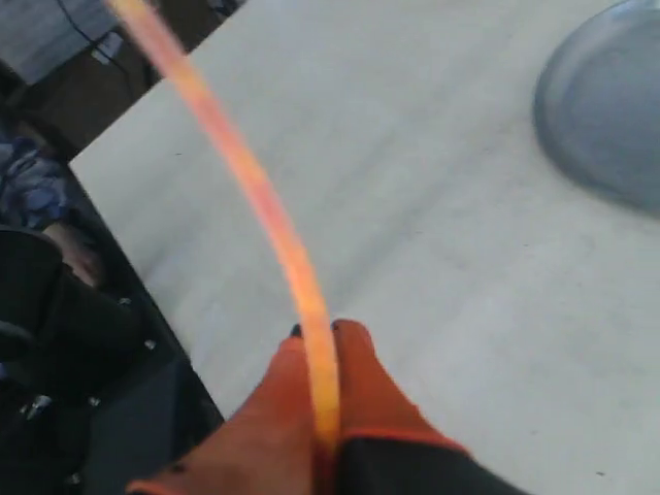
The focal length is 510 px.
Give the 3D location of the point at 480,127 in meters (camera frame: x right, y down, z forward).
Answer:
(0.142, -0.093, 0.481)

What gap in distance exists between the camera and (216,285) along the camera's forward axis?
20.27 inches

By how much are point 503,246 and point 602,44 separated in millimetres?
223

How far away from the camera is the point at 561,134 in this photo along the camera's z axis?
0.43m

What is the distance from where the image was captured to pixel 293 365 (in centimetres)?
9.3

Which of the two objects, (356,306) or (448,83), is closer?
(356,306)

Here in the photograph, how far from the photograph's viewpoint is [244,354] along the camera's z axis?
0.45m

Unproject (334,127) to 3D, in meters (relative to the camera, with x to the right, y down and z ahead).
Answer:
(0.006, -0.111, 0.573)

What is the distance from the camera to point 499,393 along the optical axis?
343mm

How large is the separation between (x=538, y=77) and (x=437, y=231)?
18.1 cm

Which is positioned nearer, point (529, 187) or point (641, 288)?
point (641, 288)

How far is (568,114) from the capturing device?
44.1 centimetres

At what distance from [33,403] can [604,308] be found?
46.2 cm

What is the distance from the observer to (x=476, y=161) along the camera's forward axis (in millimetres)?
461

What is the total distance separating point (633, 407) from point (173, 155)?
0.57 meters

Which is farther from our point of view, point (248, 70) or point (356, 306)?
point (248, 70)

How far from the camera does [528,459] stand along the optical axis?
315 millimetres
